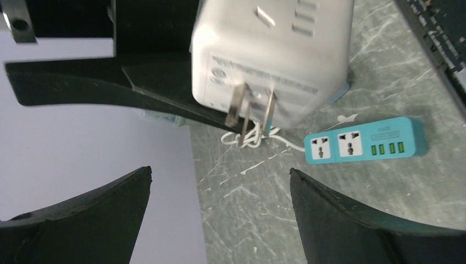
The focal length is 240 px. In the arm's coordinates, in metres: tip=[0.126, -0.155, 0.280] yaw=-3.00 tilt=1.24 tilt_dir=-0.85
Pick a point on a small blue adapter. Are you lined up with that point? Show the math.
Small blue adapter: pixel (389, 138)
Where the gripper would land if lowered straight down: (400, 153)
Offset right in the picture ≈ -0.013 m
Offset up in the picture ≈ 0.018 m
Picture right, in the arm's axes = (cos(yaw), sin(yaw)) = (cos(-3.00), sin(-3.00)) = (-0.990, -0.141)
Picture up, in the arm's axes = (-sin(yaw), cos(yaw)) = (0.141, -0.990)
Move = offset right × picture right + offset up × picture up = -0.013 × (-0.990, -0.141) + 0.018 × (0.141, -0.990) = (0.015, -0.016) m
Target = tip + move = (0.126, -0.155) + (0.015, -0.016) = (0.141, -0.171) m
Distance to move = √(0.015² + (-0.016)²) = 0.022 m
Lined up (within 0.02 m)? 0.022 ≥ 0.02, so no
